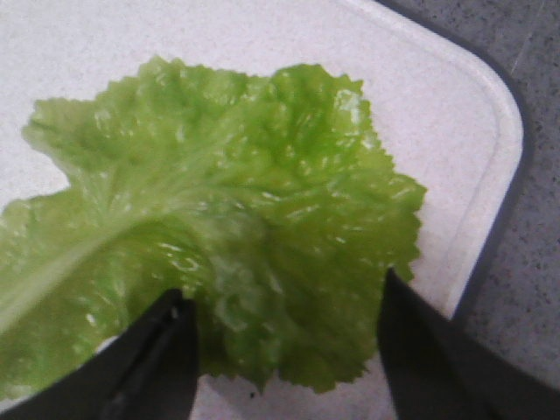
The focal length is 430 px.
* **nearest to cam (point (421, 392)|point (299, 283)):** point (421, 392)
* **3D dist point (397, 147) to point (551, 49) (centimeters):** 10
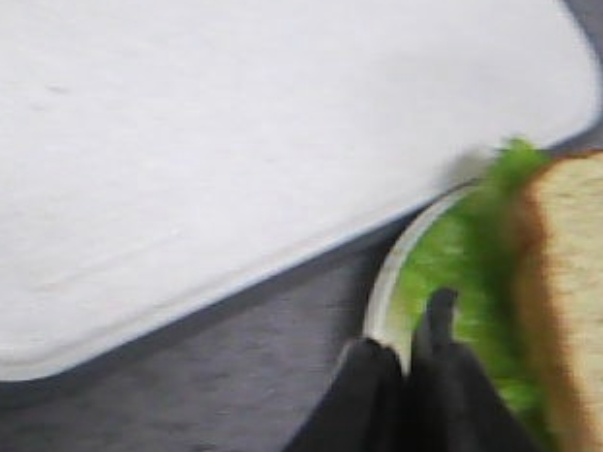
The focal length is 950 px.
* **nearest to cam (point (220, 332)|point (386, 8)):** point (220, 332)
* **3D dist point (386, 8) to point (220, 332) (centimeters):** 15
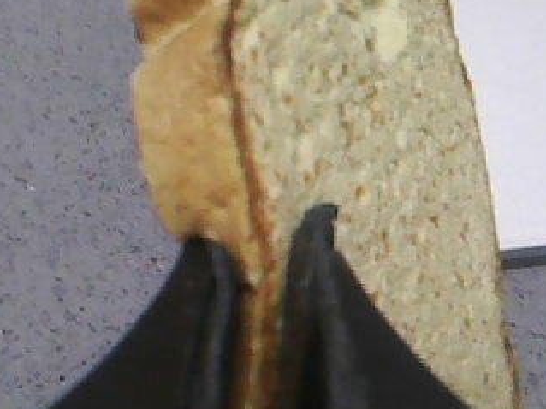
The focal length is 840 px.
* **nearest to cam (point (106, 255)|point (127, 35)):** point (106, 255)
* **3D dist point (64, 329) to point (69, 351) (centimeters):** 1
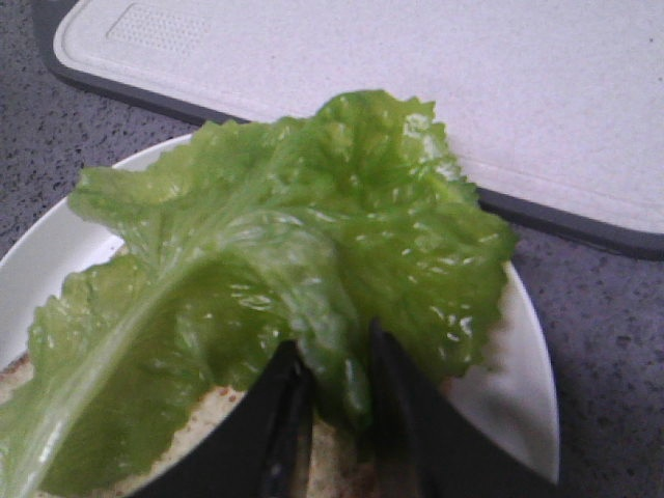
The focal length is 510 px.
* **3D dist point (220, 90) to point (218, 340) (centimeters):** 13
